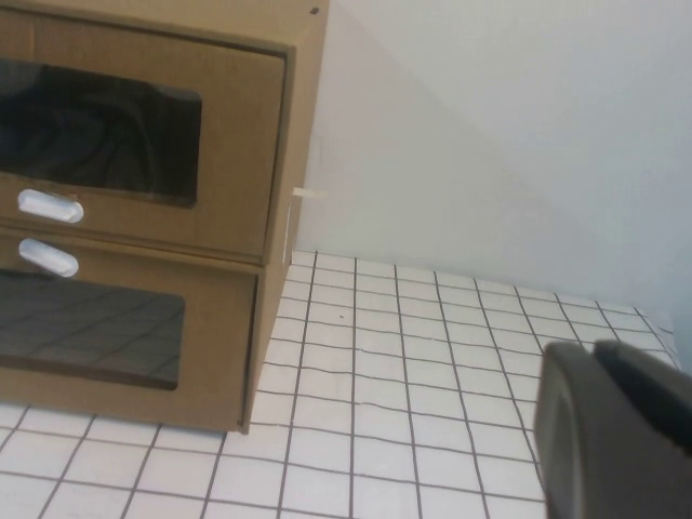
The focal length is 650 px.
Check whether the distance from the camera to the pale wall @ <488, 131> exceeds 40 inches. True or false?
false
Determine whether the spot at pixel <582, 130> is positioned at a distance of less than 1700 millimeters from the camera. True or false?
true
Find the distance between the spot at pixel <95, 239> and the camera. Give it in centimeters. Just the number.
41
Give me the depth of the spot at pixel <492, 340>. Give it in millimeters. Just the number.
707
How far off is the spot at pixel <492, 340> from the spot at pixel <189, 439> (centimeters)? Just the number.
36
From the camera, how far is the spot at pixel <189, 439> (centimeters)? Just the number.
49
